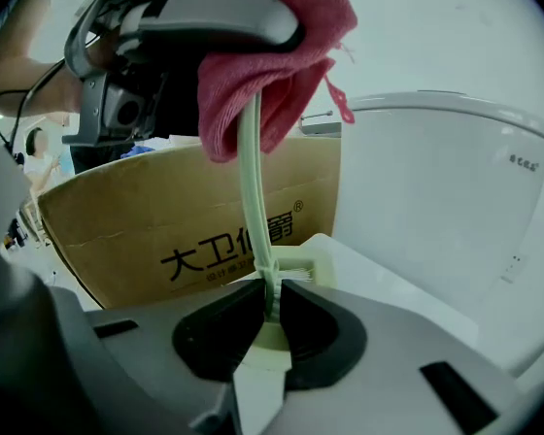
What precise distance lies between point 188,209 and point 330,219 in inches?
18.90

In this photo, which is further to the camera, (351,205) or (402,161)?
(351,205)

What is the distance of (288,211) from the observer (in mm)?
423

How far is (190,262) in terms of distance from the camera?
1.028ft

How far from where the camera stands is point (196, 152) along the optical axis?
0.779ft

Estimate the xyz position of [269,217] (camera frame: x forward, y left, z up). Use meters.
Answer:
(0.400, 0.007, -0.001)

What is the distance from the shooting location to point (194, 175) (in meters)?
0.253

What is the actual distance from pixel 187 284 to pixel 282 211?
0.318 meters

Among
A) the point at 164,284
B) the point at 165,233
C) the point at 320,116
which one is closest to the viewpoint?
the point at 165,233

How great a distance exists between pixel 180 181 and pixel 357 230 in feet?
1.238

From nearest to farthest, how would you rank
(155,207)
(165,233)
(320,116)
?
(155,207)
(165,233)
(320,116)

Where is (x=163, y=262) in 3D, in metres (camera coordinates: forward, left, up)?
(0.277, 0.241, -0.103)

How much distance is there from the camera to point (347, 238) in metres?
0.329

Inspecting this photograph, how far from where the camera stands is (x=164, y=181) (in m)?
0.226

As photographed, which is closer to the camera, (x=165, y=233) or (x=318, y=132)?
(x=165, y=233)

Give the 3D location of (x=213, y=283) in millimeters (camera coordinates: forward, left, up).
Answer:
(364, 158, -179)

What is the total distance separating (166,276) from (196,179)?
24.0 centimetres

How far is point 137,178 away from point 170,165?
0.065 meters

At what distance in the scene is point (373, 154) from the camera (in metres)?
0.221

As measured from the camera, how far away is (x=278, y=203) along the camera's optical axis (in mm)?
395

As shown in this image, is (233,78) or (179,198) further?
(179,198)

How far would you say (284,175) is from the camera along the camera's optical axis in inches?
14.49

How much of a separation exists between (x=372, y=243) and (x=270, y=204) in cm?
25.7
